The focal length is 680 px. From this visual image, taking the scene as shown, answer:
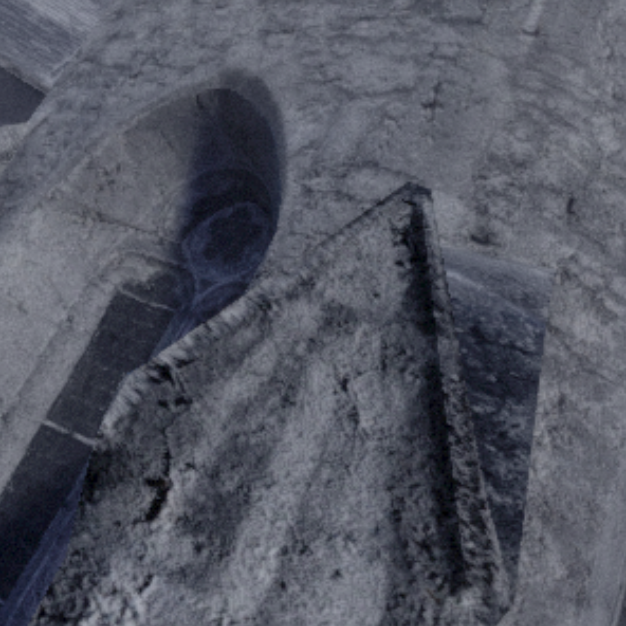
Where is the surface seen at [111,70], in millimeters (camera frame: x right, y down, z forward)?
(-1049, -1283, 3457)

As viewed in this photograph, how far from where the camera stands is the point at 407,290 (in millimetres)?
1056

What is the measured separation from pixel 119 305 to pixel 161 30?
4.79 ft

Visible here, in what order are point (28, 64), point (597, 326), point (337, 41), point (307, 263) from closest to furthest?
1. point (307, 263)
2. point (597, 326)
3. point (337, 41)
4. point (28, 64)

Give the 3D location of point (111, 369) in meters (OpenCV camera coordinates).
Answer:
(-0.92, 0.23, 3.22)

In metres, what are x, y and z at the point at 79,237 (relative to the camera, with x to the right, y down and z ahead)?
(-1.11, -0.38, 3.26)

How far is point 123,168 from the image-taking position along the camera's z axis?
3.26m

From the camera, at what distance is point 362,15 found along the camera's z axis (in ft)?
9.60

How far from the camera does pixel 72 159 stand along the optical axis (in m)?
3.22

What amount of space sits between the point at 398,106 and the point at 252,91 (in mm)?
734

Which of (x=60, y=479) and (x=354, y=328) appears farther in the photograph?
(x=60, y=479)

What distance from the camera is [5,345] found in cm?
310

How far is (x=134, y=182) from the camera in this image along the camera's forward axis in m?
3.30

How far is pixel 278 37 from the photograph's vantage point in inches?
121

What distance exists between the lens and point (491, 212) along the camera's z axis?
2386mm

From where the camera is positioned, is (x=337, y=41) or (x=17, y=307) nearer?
(x=337, y=41)

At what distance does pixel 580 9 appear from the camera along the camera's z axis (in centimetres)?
267

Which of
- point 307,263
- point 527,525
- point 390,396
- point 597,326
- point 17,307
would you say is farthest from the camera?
point 17,307

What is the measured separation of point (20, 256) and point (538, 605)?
2.52m

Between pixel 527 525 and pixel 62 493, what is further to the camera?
pixel 62 493

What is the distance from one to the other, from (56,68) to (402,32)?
5057 mm

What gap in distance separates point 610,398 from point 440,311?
1.57 meters

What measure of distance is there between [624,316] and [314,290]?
5.75ft
